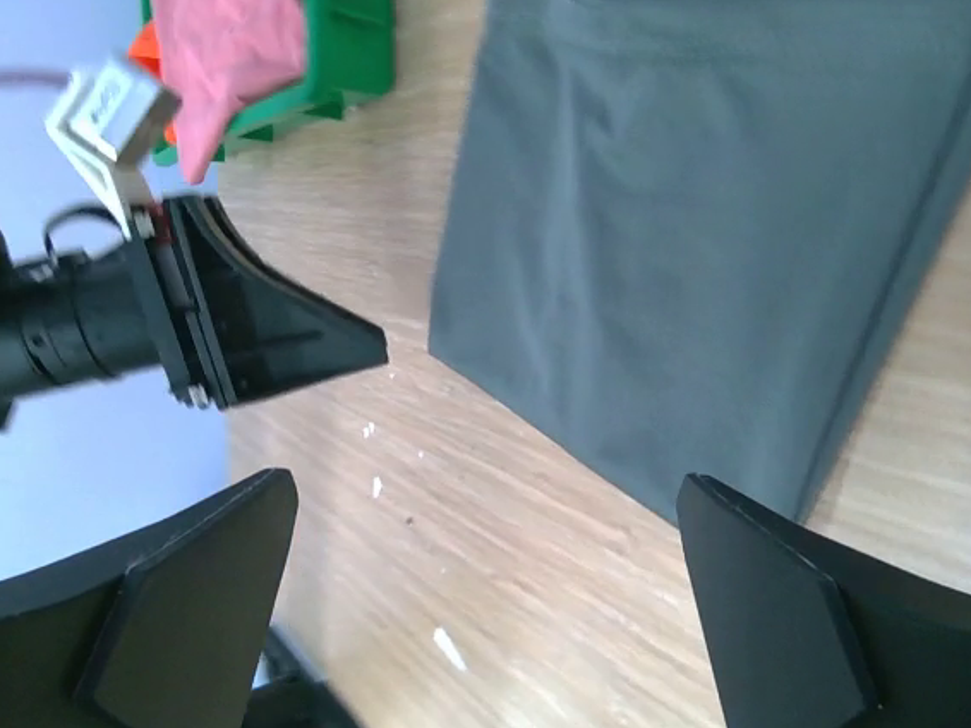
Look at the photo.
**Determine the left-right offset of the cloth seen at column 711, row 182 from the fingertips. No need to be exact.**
84 mm right.

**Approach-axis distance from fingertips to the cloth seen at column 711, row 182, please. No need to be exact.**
145 mm.

